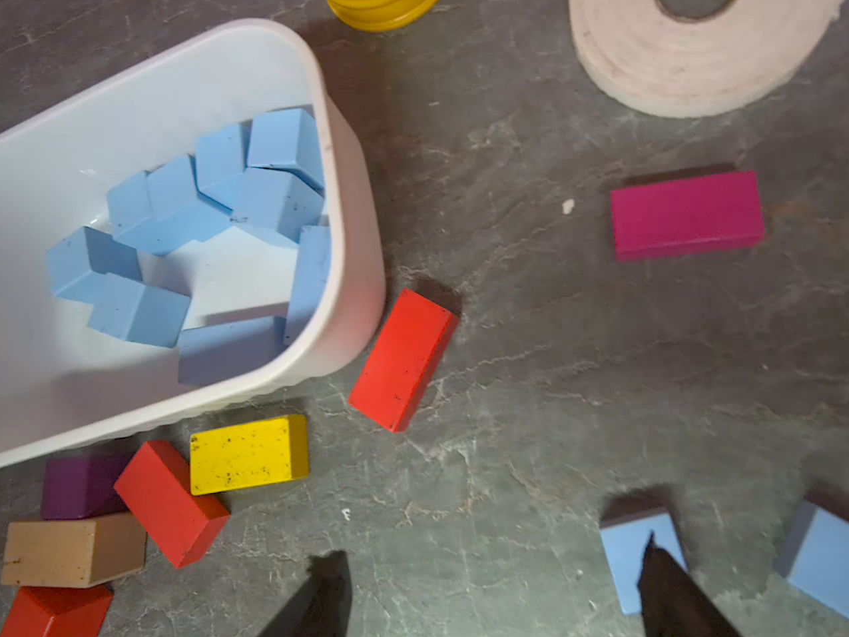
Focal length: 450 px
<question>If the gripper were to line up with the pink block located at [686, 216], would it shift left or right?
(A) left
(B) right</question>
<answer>B</answer>
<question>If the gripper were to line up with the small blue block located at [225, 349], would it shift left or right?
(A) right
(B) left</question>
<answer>B</answer>
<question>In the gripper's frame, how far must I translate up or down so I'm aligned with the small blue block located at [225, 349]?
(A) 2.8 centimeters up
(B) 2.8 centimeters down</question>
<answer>B</answer>
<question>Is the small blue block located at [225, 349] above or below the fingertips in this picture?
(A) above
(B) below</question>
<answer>A</answer>
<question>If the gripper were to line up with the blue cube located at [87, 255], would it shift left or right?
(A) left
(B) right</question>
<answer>A</answer>
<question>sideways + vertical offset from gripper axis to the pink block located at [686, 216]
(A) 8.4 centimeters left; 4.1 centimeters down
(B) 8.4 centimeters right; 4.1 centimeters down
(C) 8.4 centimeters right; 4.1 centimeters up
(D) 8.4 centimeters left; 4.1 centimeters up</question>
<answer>C</answer>
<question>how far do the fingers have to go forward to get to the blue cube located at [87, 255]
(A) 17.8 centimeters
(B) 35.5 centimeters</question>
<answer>A</answer>
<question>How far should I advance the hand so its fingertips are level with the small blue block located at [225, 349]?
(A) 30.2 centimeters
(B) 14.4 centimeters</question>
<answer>B</answer>
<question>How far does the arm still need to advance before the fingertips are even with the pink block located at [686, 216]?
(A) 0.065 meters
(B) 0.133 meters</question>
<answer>B</answer>
